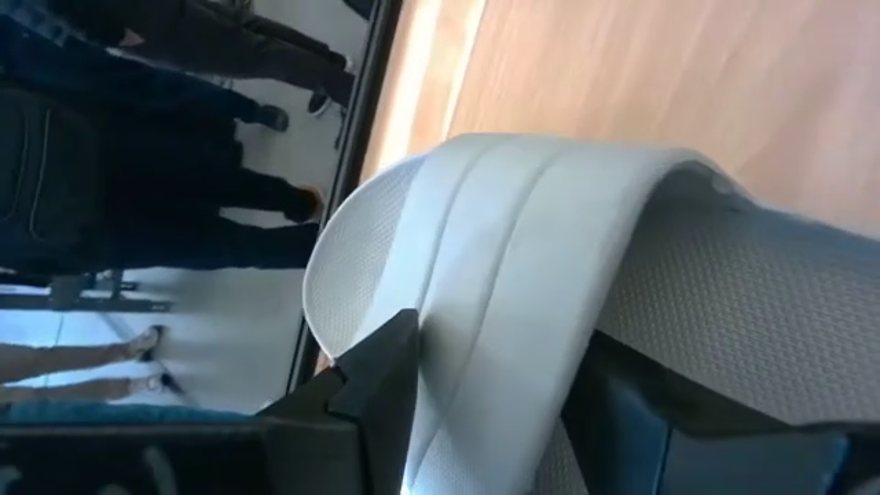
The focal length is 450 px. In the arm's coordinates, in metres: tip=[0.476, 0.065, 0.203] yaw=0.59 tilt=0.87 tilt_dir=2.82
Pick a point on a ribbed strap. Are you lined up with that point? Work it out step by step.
Ribbed strap: pixel (468, 261)
Where the gripper would land if it went straight down: (485, 329)
Error right in the picture ~ 0.006 m, ignoring height (the point only appears left of the landing spot because of the viewpoint)
Error up in the picture ~ 0.012 m
Picture right, in the arm's axes = (cos(yaw), sin(yaw)) = (cos(0.59), sin(0.59)) = (0.831, 0.556)
Picture up, in the arm's axes = (-sin(yaw), cos(yaw)) = (-0.556, 0.831)
Move = error right * picture right + error up * picture up = 0.006 * (0.831, 0.556) + 0.012 * (-0.556, 0.831) = (-0.002, 0.013) m
Target = tip + move = (0.476, 0.065) + (-0.002, 0.013) = (0.474, 0.078) m
Distance to move = sqrt((-0.002)**2 + 0.013**2) = 0.013 m
Lined up (within 0.02 m)? 0.013 < 0.02, so yes
